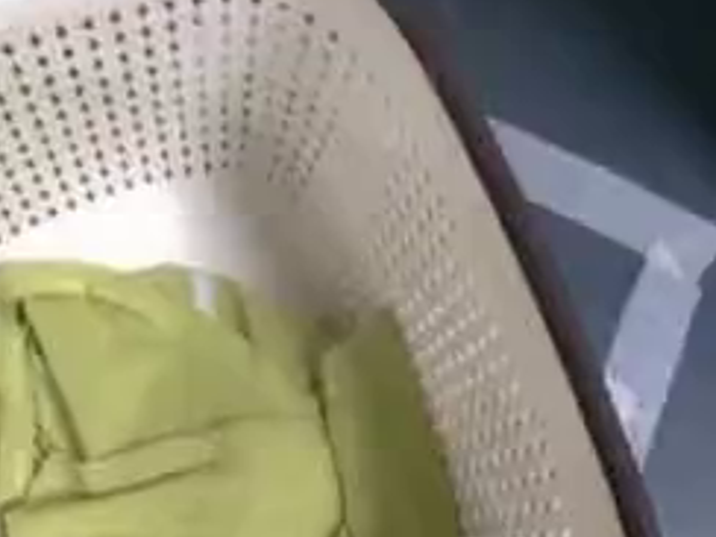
So how far away from us is the green cloth at pixel x=198, y=456 in this picture? Use a full sentence.

The green cloth at pixel x=198, y=456 appears at a camera distance of 0.526 metres.

Find the real distance, not the image one, between the cream perforated laundry basket at pixel x=186, y=121 and the green cloth at pixel x=198, y=456. Use a full sentence.

The distance of the cream perforated laundry basket at pixel x=186, y=121 from the green cloth at pixel x=198, y=456 is about 0.192 metres.

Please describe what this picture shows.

The picture shows a yellow-green garment or cloth lying inside a cream perforated basket with a dark rim, beside a grey-blue surface marked with pale tape.

How far back from the spot at x=215, y=10 is the spot at x=620, y=406 along the optical axis? Use a full sentence.

From the viewpoint, the spot at x=620, y=406 is farther than the spot at x=215, y=10 by approximately 0.141 metres.

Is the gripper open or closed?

The gripper is not visible in the photo, so its state cannot be determined.

What's the depth to the cream perforated laundry basket at pixel x=186, y=121? Use a full sentence.

The distance from the camera to the cream perforated laundry basket at pixel x=186, y=121 is 0.562 metres.

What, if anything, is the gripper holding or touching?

No gripper is visible in the photo, so it cannot be determined whether it is holding or touching anything.

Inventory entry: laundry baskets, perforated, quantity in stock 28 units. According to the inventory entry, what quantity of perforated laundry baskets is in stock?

The quantity in stock is 28 units.

